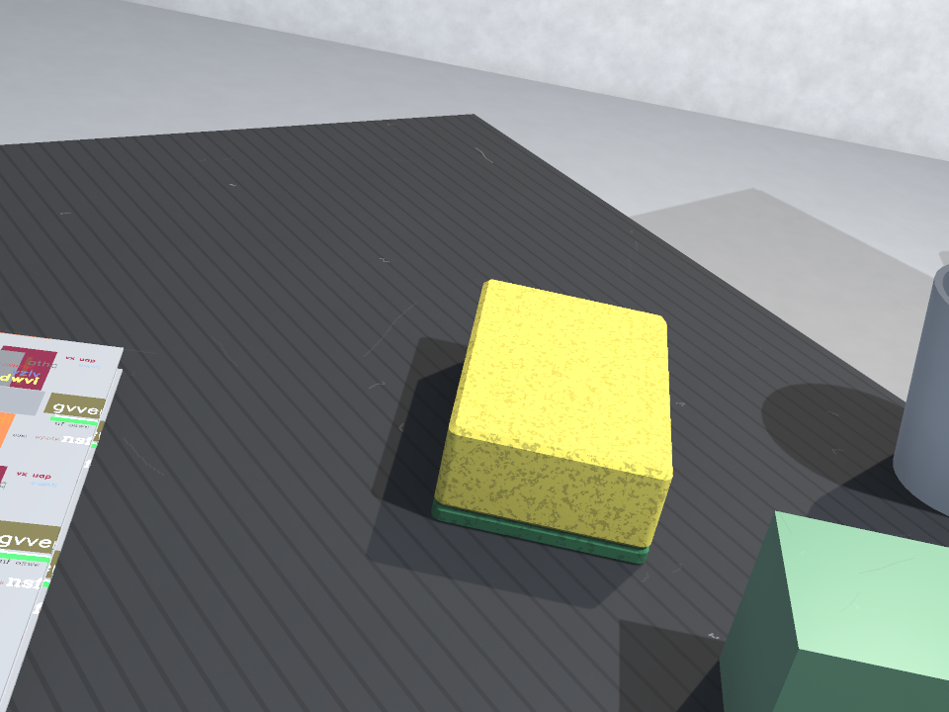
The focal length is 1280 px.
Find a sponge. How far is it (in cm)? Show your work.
Pixel: (560, 424)
Edges: (455, 397), (670, 444)
Size in pixels = sqrt((670 - 455)^2 + (444 - 397)^2) = 220 px
Actual size ≈ 7.2 cm
Distance = focal length * actual size / size in pixels = 1280 * 7.2 / 220 = 41.9 cm
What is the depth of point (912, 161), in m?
3.266
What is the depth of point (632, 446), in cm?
41.4
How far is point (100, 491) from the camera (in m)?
0.404
